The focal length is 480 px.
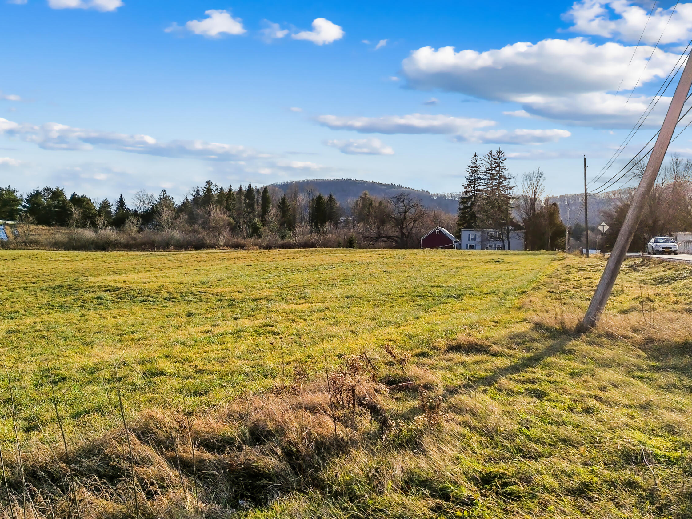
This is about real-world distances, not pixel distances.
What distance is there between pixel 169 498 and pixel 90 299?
18155 mm

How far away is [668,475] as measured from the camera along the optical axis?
4.12 m

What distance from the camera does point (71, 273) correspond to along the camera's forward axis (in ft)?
91.2

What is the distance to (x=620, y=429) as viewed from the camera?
509cm

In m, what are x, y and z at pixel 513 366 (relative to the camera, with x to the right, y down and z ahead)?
(2.60, 1.67, 7.75)

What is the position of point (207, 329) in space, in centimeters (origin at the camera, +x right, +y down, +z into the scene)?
(-401, 202, 1371)

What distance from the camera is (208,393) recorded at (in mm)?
7707

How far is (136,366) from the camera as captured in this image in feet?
30.8

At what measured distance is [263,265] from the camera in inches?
1322

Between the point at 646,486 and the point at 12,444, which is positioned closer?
the point at 646,486

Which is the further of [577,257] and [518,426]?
[577,257]

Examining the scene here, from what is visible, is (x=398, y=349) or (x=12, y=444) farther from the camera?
(x=398, y=349)

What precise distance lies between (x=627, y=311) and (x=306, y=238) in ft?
176

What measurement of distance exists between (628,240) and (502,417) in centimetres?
626

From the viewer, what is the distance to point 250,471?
14.7ft

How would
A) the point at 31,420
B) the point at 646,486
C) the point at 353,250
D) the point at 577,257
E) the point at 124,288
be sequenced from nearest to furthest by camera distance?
the point at 646,486, the point at 31,420, the point at 124,288, the point at 577,257, the point at 353,250

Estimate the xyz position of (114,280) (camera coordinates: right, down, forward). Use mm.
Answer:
(-11956, 1083, 24245)

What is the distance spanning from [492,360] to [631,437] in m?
3.35

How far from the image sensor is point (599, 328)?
9.72m

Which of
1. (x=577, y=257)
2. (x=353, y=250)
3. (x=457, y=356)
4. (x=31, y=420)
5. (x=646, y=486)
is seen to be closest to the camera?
(x=646, y=486)

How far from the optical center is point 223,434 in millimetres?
5132

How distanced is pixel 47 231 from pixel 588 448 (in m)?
70.9

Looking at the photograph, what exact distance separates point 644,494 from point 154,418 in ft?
15.8
